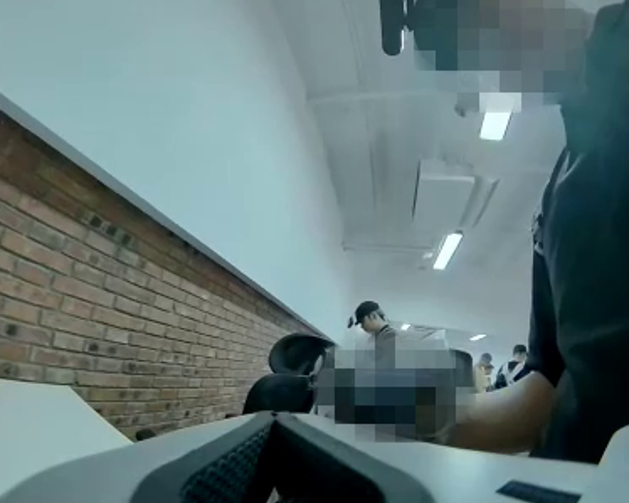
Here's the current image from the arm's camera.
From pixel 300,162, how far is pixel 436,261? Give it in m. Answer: About 3.04 m
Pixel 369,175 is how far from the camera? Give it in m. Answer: About 3.02 m
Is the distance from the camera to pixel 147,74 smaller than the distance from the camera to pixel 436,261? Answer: Yes
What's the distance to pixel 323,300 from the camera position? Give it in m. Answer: About 3.05 m
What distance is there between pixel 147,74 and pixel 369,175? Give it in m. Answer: About 2.63 m
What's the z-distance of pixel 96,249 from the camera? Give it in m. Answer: About 0.67 m
